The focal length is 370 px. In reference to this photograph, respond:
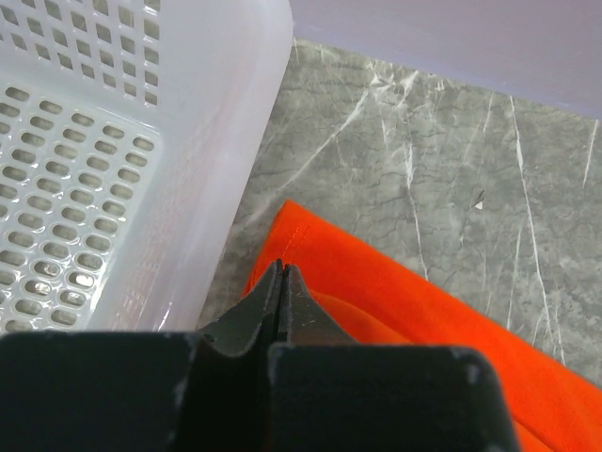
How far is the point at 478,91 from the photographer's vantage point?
27.8 centimetres

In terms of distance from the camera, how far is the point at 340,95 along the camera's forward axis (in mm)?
243

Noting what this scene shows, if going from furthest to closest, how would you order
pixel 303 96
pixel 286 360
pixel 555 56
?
pixel 555 56
pixel 303 96
pixel 286 360

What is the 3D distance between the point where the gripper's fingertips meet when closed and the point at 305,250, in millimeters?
64

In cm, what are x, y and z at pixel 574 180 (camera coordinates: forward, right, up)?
(29.3, 22.1, 3.9)

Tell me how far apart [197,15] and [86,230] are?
0.12m

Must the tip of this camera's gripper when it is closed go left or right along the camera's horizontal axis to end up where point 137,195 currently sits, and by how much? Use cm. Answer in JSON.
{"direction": "left", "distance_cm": 8.0}

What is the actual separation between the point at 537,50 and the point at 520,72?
2.3cm

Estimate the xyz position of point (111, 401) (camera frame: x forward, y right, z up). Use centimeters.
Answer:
(3.0, -1.6, -1.4)

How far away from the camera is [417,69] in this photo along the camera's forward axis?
0.27 meters

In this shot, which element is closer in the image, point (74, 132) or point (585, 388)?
point (74, 132)

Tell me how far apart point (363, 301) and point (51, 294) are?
163mm

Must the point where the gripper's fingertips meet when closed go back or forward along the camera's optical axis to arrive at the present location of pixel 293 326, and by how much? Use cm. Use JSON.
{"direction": "back", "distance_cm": 6.5}

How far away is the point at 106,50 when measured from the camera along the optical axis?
165 mm

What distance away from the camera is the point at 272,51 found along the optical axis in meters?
0.12

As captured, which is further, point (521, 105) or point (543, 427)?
point (521, 105)

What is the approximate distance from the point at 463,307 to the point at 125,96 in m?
0.23

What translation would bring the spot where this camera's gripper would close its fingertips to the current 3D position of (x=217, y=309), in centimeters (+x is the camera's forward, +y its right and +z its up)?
(5.1, -3.9, -2.6)

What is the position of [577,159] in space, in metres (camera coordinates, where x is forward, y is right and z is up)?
(0.297, 0.227, 0.056)

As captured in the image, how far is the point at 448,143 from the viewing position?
26.2 centimetres

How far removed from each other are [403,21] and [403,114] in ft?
0.19

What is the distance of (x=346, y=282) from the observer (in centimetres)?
21.6

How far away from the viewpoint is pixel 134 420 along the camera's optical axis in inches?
1.16

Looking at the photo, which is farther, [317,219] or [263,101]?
[317,219]

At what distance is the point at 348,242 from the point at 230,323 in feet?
0.47

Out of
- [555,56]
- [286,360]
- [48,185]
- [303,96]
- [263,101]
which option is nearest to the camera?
[286,360]

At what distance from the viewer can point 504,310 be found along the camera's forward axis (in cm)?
25.4
